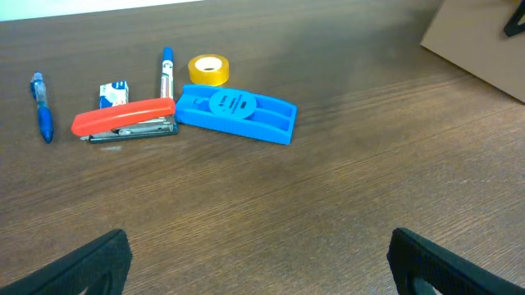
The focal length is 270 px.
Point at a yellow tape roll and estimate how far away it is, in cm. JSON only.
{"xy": [208, 65], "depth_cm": 36.4}
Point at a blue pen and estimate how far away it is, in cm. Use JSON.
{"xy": [37, 81], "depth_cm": 33.2}
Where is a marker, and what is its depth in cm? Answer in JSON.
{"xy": [166, 78], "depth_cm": 34.7}
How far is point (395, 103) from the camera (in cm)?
36.8
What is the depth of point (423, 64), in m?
0.445
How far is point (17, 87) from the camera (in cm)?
34.1
